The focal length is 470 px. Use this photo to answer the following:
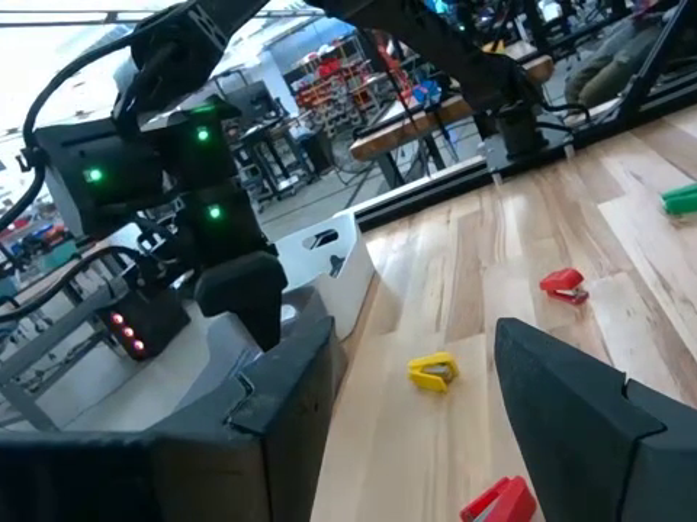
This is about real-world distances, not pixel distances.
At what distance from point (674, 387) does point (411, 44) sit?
1.535 ft

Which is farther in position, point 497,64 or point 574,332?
point 497,64

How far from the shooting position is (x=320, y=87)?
492.9 centimetres

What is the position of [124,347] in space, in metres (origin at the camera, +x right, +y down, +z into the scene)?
(-1.630, 0.632, 3.532)

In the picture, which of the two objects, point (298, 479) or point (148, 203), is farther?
point (148, 203)

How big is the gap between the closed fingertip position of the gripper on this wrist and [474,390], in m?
0.270

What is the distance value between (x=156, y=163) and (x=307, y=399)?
0.333 meters

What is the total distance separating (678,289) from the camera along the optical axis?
1.098 feet

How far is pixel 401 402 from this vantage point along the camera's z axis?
0.384m

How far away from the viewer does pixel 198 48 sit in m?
0.373

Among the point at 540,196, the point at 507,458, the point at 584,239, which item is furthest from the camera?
the point at 540,196

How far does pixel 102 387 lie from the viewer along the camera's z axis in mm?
3484

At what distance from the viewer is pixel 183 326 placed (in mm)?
3705

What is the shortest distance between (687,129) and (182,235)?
595 mm

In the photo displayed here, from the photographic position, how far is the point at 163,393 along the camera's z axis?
2.859m

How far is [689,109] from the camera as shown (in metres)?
0.602

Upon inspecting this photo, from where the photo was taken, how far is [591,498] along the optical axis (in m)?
0.067

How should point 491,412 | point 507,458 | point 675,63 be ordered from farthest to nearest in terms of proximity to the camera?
point 675,63 → point 491,412 → point 507,458

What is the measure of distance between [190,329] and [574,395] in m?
3.813

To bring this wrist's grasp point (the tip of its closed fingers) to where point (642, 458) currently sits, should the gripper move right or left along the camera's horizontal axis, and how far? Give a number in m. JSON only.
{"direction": "right", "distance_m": 0.019}

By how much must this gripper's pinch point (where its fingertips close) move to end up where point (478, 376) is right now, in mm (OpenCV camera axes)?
(85, 71, 256)

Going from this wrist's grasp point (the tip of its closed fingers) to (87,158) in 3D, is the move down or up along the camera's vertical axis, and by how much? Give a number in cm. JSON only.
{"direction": "up", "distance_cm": 9.1}

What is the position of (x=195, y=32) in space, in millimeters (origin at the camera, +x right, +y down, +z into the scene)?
(-117, -176, 371)

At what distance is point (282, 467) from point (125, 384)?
3681mm

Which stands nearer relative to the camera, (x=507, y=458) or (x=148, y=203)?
(x=507, y=458)

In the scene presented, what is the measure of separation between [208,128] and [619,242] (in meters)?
0.376

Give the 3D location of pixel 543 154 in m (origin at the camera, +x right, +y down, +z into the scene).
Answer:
(0.290, -0.158, 0.678)
